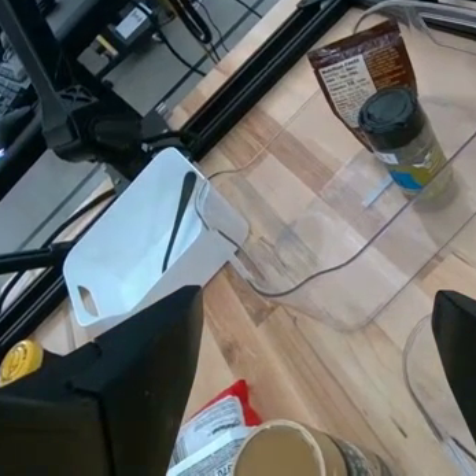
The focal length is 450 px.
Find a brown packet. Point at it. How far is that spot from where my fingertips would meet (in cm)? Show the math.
Where the fingertips would meet: pixel (321, 307), depth ≈ 10.9 cm
Brown packet: pixel (362, 65), depth ≈ 36.7 cm
Forward = object depth − fingertip depth = 36.7 − 10.9 = 25.8 cm
Right of the fingertips ≈ 5.9 cm
Down from the fingertips ≈ -15.6 cm
Distance = √(forward² + right² + down²) = √(25.8² + 5.9² + (-15.6)²) = 30.7 cm
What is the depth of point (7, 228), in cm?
269.9
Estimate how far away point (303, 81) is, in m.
0.591
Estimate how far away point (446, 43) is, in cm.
47.6
